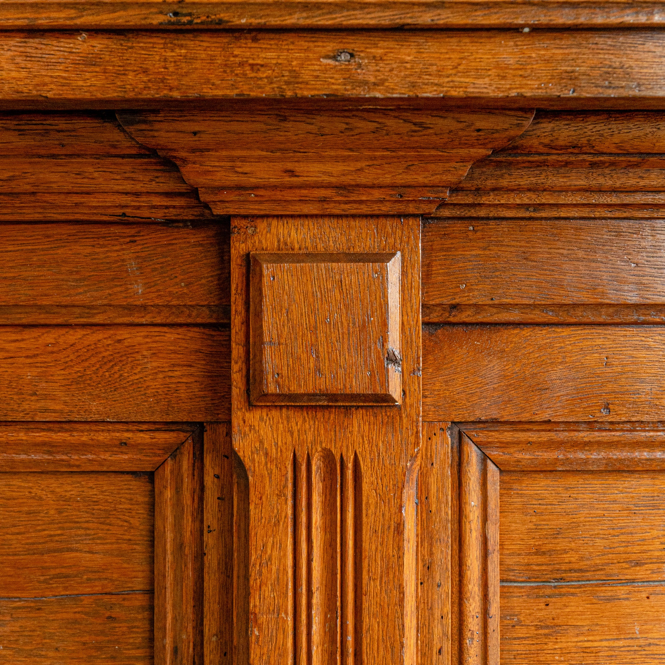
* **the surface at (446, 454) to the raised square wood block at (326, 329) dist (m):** 0.09
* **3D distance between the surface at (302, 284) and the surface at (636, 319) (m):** 0.16
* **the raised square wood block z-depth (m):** 0.31
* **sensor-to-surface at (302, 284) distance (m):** 0.31
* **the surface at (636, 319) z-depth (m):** 0.34
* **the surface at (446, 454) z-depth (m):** 0.35
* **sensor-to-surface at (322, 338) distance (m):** 0.31
